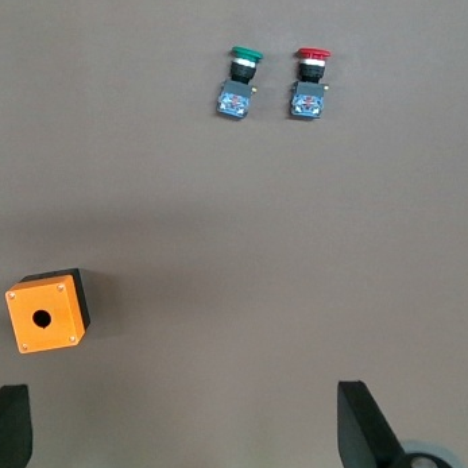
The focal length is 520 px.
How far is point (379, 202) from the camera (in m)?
0.65
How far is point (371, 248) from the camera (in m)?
0.66
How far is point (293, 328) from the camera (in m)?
0.68
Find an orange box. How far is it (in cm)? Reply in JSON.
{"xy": [49, 314], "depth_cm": 61.8}
